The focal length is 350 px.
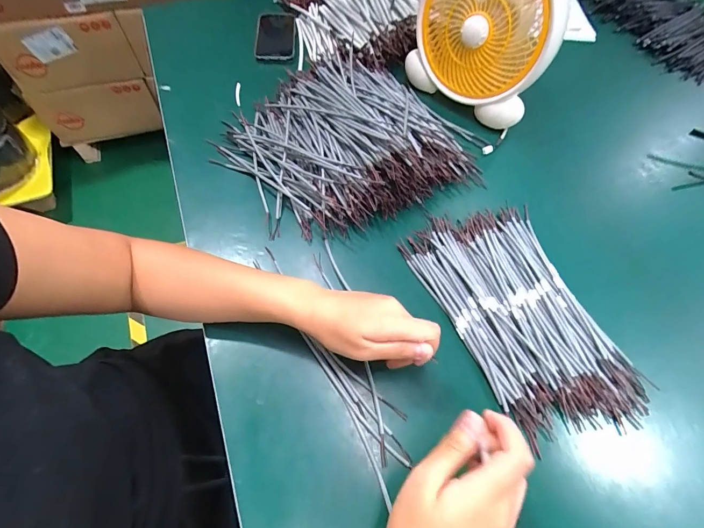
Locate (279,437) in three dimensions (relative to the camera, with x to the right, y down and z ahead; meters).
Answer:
(-0.073, 0.174, 0.355)

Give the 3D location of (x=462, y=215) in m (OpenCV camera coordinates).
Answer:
(0.173, -0.076, 0.554)

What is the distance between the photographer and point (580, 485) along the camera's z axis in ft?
1.143

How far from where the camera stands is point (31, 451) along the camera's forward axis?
213 millimetres

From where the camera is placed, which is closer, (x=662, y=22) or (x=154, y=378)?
(x=154, y=378)

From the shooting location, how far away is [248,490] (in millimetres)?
336

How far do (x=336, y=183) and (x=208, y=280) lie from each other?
19.7 centimetres

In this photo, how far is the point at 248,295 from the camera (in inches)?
14.54

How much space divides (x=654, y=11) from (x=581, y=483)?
0.900 m

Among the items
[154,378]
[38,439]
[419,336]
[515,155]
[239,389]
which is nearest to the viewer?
[38,439]

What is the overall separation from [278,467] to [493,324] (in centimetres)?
27.6

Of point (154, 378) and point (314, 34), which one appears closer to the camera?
point (154, 378)

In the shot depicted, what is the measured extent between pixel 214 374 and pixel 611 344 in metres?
0.452

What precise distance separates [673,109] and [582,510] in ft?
2.251

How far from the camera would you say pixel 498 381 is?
0.383 metres

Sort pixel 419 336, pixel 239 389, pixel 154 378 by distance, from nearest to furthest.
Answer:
pixel 419 336, pixel 239 389, pixel 154 378

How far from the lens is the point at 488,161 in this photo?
0.563 m

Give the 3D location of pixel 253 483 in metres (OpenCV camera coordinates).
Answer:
(-0.095, 0.210, 0.338)

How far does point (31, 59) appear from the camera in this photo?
119.2cm

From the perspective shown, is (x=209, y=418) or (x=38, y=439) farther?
(x=209, y=418)

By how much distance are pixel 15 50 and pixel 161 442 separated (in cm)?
151.2

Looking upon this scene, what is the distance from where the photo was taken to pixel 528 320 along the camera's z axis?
0.409m

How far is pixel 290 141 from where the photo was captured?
548 millimetres
